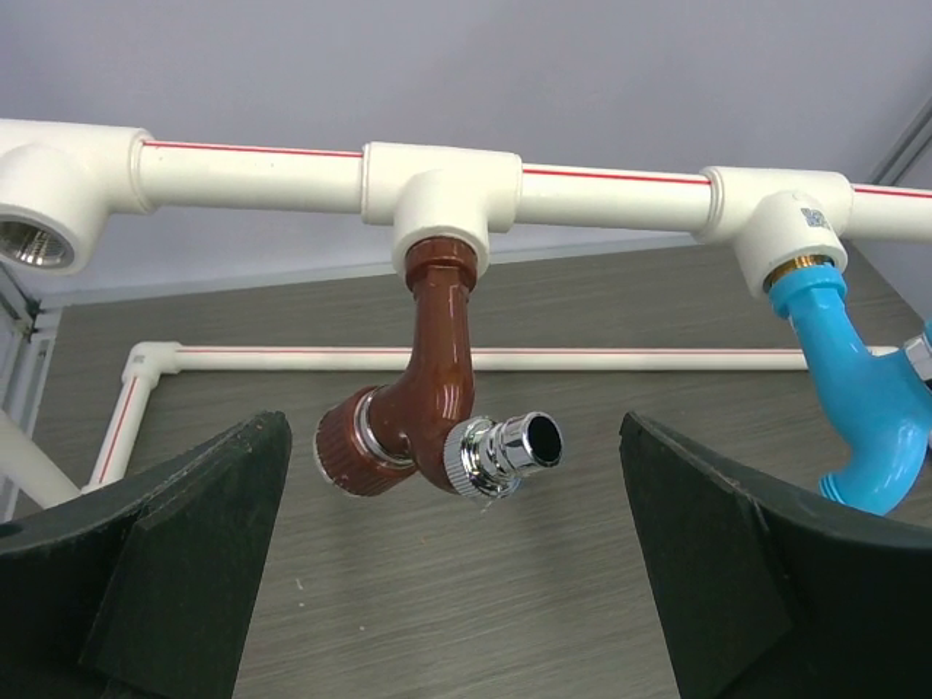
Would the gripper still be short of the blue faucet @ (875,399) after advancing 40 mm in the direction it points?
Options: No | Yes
No
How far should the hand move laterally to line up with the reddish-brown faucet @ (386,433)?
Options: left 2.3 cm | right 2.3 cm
left 2.3 cm
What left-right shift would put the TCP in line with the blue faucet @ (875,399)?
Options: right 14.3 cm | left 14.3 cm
right 14.3 cm
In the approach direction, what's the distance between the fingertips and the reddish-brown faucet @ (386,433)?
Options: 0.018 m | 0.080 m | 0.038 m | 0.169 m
0.018 m
